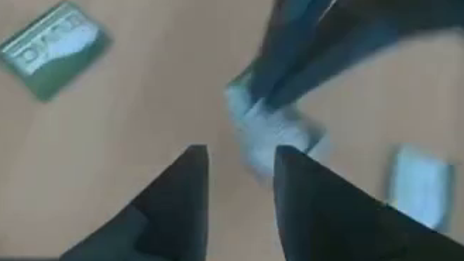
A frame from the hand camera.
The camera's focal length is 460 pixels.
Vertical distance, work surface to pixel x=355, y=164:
0 centimetres
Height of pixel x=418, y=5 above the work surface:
13 centimetres
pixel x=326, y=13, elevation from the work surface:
11 centimetres
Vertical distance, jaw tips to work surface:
13 centimetres
